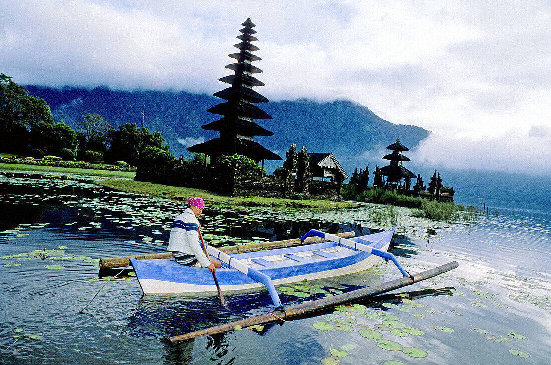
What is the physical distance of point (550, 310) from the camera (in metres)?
6.54

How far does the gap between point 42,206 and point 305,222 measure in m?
11.3

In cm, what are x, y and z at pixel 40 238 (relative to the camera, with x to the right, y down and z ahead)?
(-591, 140, 792)

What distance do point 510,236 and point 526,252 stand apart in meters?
5.23

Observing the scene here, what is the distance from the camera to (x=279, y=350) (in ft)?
14.0

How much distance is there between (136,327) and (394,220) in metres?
17.3

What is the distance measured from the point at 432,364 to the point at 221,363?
2.77m

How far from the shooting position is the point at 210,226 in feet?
37.6

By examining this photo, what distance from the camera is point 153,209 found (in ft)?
46.5

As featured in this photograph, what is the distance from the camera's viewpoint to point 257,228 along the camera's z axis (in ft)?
40.8

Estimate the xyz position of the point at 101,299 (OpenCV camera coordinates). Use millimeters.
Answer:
(-2754, 1860, 5000)

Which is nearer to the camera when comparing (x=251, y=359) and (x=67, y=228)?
(x=251, y=359)

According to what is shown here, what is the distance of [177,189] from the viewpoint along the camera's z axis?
22.5 m

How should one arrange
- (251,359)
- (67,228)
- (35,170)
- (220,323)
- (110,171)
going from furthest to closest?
1. (110,171)
2. (35,170)
3. (67,228)
4. (220,323)
5. (251,359)

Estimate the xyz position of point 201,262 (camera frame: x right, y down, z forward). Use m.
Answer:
(-1.23, 1.33, 5.23)

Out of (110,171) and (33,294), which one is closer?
(33,294)

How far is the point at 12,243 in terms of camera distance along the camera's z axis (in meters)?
7.29

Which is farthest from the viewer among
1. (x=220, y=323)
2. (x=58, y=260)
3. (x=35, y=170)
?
(x=35, y=170)

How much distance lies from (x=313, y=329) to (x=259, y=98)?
31.3 metres

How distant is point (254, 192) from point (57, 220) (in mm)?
13604

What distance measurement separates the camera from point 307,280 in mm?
6832

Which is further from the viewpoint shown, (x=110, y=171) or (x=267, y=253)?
(x=110, y=171)

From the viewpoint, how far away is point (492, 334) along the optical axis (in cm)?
523
